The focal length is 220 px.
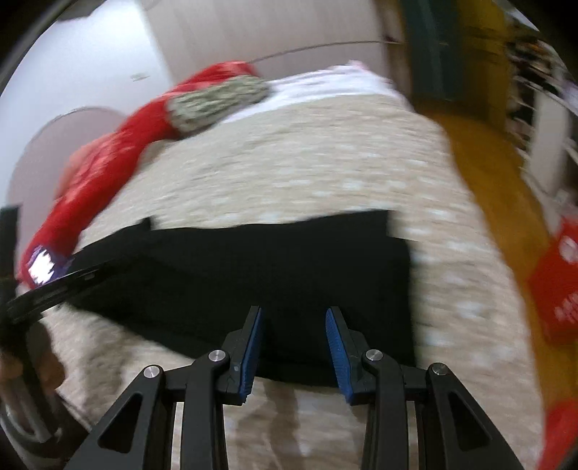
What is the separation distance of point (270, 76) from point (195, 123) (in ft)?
5.029

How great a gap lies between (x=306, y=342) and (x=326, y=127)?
0.353 m

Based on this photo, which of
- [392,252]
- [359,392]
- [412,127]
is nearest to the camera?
[359,392]

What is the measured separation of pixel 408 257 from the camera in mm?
150

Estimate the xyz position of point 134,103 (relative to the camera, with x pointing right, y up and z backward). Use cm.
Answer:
(-140.5, 137.6, -127.2)

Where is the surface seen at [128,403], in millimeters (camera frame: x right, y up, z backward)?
(-53, -48, -46)

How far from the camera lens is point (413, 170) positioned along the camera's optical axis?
0.213 m

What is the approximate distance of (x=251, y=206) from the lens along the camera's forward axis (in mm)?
245

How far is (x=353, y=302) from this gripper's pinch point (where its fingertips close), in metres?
0.042

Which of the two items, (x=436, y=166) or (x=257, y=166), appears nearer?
(x=436, y=166)

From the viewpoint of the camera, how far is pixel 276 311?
0.148 meters

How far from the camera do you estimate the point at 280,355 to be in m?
0.132

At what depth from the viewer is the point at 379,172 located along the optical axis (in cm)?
22.2

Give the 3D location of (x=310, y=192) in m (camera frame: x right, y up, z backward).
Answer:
(0.021, 0.068, -0.229)

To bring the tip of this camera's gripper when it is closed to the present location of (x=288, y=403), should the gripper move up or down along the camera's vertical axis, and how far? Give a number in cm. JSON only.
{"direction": "down", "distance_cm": 5.2}

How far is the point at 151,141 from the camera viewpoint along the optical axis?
586mm

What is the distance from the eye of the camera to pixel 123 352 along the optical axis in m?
0.166

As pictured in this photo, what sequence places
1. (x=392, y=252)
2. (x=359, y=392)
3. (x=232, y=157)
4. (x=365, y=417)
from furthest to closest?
(x=232, y=157) → (x=392, y=252) → (x=365, y=417) → (x=359, y=392)

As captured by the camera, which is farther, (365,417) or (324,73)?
(324,73)

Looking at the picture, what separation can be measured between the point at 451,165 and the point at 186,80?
1296mm

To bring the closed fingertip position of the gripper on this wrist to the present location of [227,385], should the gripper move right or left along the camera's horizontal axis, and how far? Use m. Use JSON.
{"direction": "left", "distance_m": 0.023}

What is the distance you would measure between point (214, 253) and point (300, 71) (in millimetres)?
2086

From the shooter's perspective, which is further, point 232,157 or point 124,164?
point 124,164

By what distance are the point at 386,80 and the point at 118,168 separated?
1.186 metres

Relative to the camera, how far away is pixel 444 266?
14.0cm

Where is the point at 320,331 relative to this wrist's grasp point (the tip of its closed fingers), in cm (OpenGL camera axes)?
(1.7, -1.0, -0.4)

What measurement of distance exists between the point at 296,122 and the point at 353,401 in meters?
0.461
